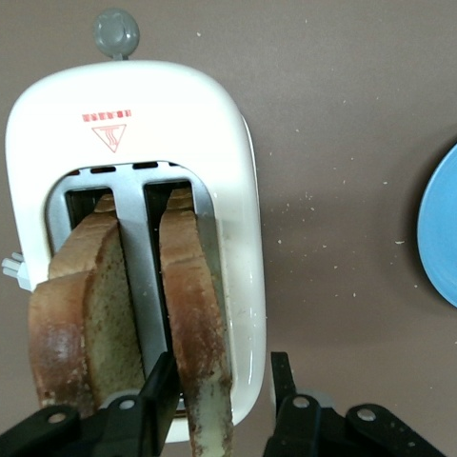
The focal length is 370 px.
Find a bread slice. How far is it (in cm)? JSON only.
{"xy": [194, 316], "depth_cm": 12.9}
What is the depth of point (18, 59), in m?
0.319
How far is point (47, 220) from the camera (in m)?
0.191
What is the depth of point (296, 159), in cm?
34.1
